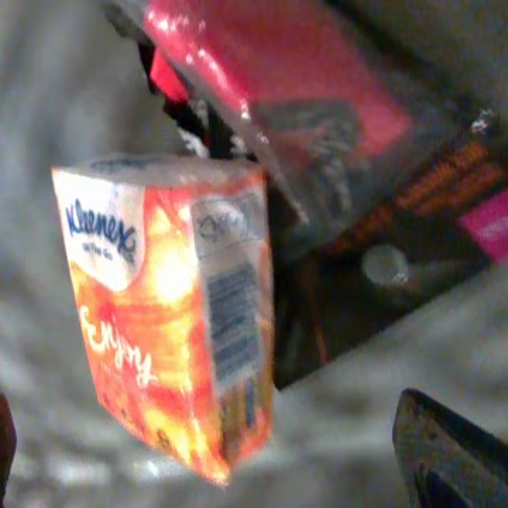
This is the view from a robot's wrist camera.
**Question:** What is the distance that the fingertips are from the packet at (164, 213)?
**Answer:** 43 mm

